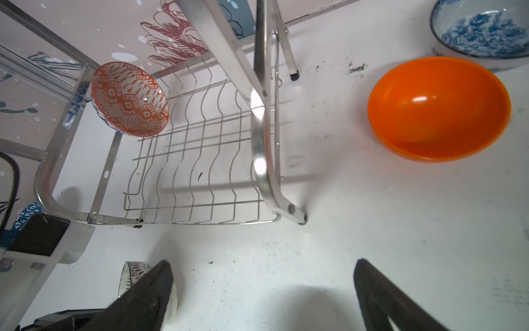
Robot self-check: advance 30 cm in gripper direction; still short of the plain orange bowl at column 438, row 109? Reply YES or NO.
=> NO.
The gripper tips — how far from the orange-white patterned bowl at column 130, row 98?
=> 38.3 cm.
quick check: the plain orange bowl at column 438, row 109 left or right of the tool tip
=> Right.
Up or down, and how much, to bring the fingers in line with the plain orange bowl at column 438, row 109 in the wrist camera picture?
=> Up by 4.3 cm.
